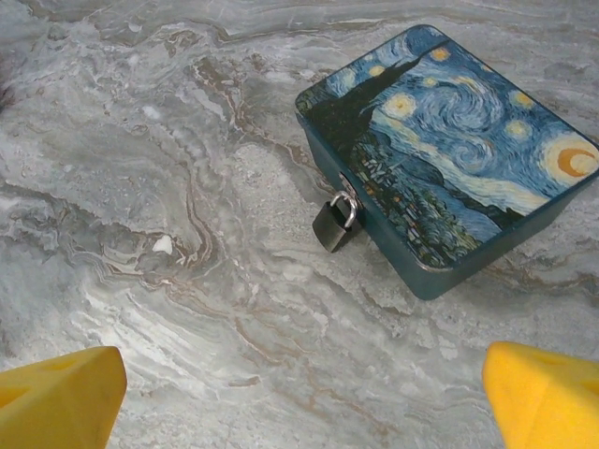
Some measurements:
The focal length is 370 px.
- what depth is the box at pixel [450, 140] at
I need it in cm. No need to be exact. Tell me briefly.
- It's roughly 24 centimetres from the lens.
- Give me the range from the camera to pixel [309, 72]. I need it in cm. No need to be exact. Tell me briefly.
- About 40 centimetres from the camera.
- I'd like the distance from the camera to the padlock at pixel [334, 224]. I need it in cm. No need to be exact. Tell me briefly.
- Looks like 28 centimetres.
